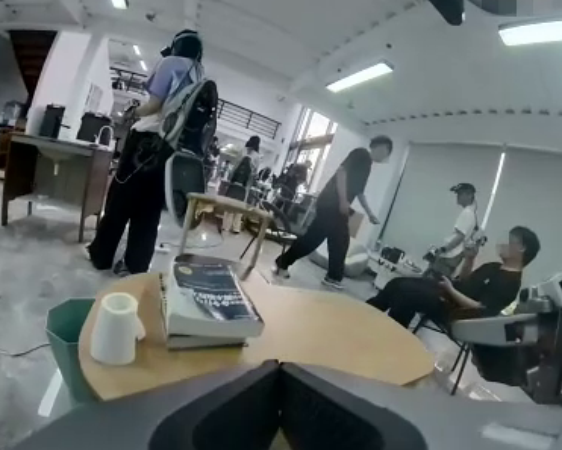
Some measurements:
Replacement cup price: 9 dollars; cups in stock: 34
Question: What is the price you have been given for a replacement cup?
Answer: 9 dollars

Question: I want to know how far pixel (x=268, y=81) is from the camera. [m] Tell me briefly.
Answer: Somewhere near 3.94 m.

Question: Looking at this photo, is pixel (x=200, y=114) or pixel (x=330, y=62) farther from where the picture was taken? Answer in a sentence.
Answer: Pixel (x=330, y=62) lies farther out.

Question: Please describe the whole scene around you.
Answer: Close to the gripper is a rounded wooden table holding an upside-down white cup and a stack of books, with a green bin beside it. Behind it, a person wearing a headset and a backpack-like rig stands on the left, someone in dark clothes walks through the middle, and another person sits on a chair at the right. The room is large and white, with ceiling lights, pale blinds and more people and equipment in the background.

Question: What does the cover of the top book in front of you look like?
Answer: It has a dark blue picture area with pale lettering and a lighter band along the edge.

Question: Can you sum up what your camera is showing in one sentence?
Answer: A wooden table with a white cup and thick books stands in front of the gripper, in a bright indoor workspace where several people are standing, walking and sitting.

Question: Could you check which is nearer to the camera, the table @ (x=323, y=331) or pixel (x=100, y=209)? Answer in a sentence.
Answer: The table @ (x=323, y=331) sits closer.

